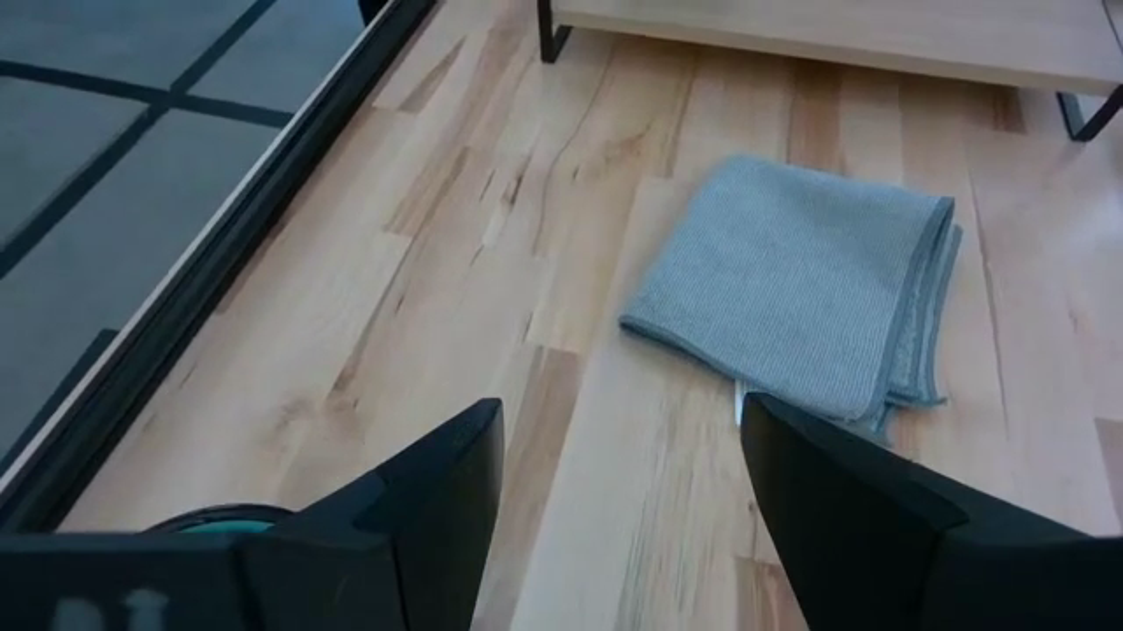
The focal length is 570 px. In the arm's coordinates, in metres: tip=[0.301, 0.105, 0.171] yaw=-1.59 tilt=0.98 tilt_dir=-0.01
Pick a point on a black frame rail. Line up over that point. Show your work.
Black frame rail: pixel (48, 481)
Spot straight below the gripper: (601, 599)
Error right in the picture ≈ -0.268 m
Error up in the picture ≈ 0.050 m
Picture right, in the arm's axes = (cos(yaw), sin(yaw)) = (cos(-1.59), sin(-1.59)) = (-0.019, -1.000)
Picture up, in the arm's axes = (-sin(yaw), cos(yaw)) = (1.000, -0.019)
Move = error right × picture right + error up × picture up = -0.268 × (-0.019, -1.000) + 0.050 × (1.000, -0.019) = (0.055, 0.267) m
New position = tip + move = (0.301, 0.105) + (0.055, 0.267) = (0.356, 0.372) m
Distance to move = √(0.055² + 0.267²) = 0.273 m
Lined up to begin with (within 0.02 m)? 0.273 ≥ 0.02, so no
